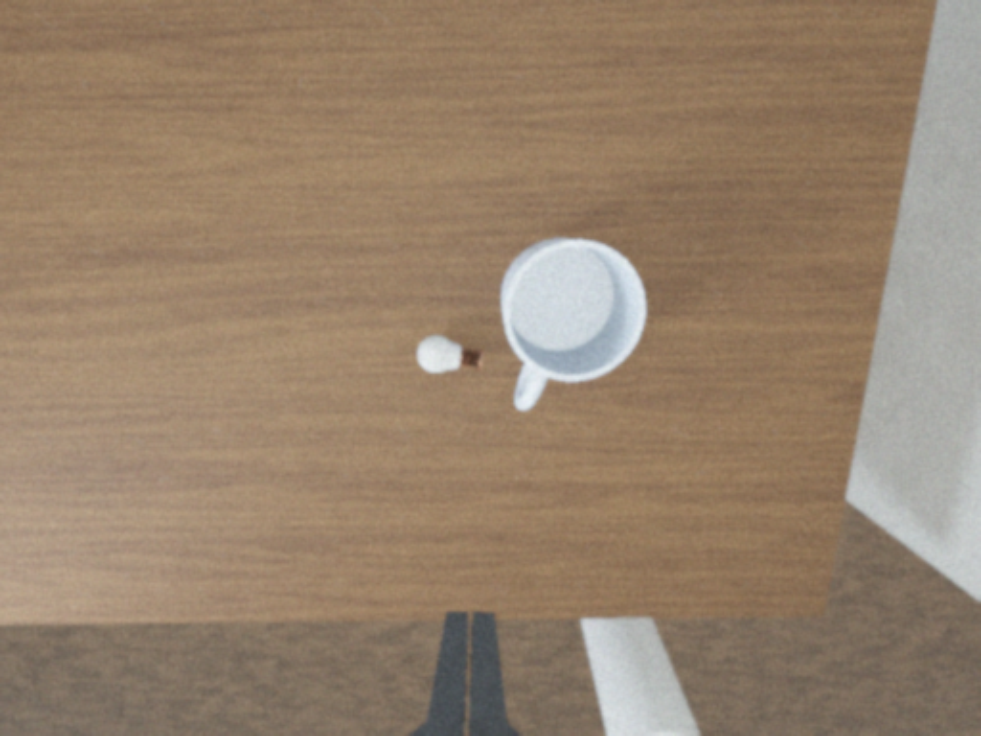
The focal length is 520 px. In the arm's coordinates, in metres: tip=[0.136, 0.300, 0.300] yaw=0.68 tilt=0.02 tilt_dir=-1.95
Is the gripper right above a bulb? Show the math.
Bulb: at (447, 355)
Going straight down, the gripper lands at: (483, 369)
Offset right in the picture ≈ -0.027 m
Offset up in the picture ≈ 0.017 m
Picture right, in the arm's axes = (cos(yaw), sin(yaw)) = (cos(0.68), sin(0.68)) = (0.778, 0.629)
Picture up, in the arm's axes = (-sin(yaw), cos(yaw)) = (-0.629, 0.778)
Move = offset right × picture right + offset up × picture up = -0.027 × (0.778, 0.629) + 0.017 × (-0.629, 0.778) = (-0.032, -0.004) m
Goal = tip + move = (0.136, 0.300) + (-0.032, -0.004) = (0.104, 0.296) m
Distance to move = √((-0.032)² + (-0.004)²) = 0.032 m
Lined up (within 0.02 m)? 0.032 ≥ 0.02, so no
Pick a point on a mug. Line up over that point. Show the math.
Mug: at (570, 313)
Going straight down, the gripper lands at: (483, 369)
Offset right in the picture ≈ 0.065 m
Offset up in the picture ≈ 0.049 m
Picture right, in the arm's axes = (cos(yaw), sin(yaw)) = (cos(0.68), sin(0.68)) = (0.778, 0.629)
Picture up, in the arm's axes = (-sin(yaw), cos(yaw)) = (-0.629, 0.778)
Move = offset right × picture right + offset up × picture up = 0.065 × (0.778, 0.629) + 0.049 × (-0.629, 0.778) = (0.020, 0.079) m
Goal = tip + move = (0.136, 0.300) + (0.020, 0.079) = (0.156, 0.379) m
Distance to move = √(0.020² + 0.079²) = 0.081 m
Lined up before moving (within 0.02 m)? 0.081 ≥ 0.02, so no
